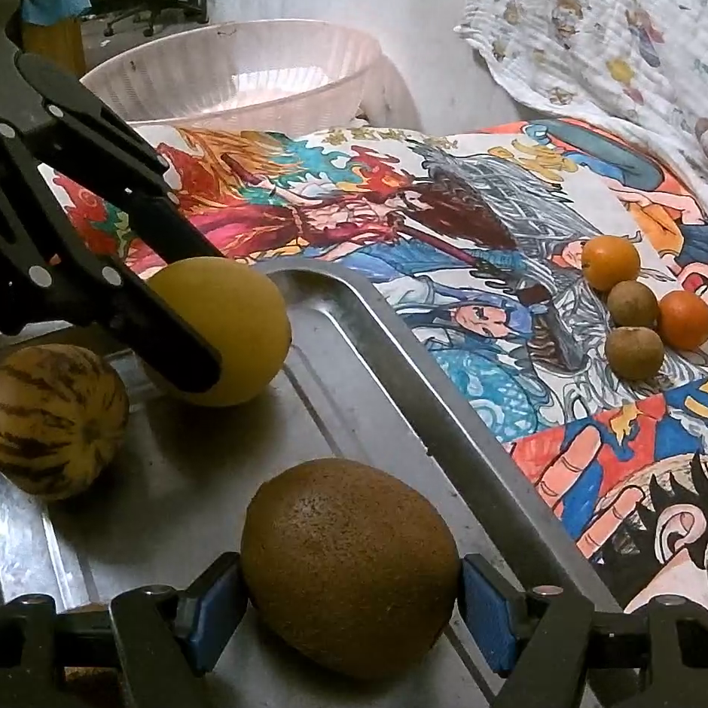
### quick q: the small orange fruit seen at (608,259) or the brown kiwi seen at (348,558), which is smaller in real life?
The small orange fruit.

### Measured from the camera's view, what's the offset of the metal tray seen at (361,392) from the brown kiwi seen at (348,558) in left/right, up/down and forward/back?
Right by 0.004 metres; up by 0.045 metres; forward by 0.106 metres.

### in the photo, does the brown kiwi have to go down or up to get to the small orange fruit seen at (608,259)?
Up.

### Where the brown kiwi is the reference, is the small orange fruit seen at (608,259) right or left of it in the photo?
Right.

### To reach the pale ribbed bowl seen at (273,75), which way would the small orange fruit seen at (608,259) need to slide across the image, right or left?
Left.

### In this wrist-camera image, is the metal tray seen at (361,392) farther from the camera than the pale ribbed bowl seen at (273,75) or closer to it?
Closer.

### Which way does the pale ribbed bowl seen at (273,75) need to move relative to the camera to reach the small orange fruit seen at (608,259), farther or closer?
Closer.

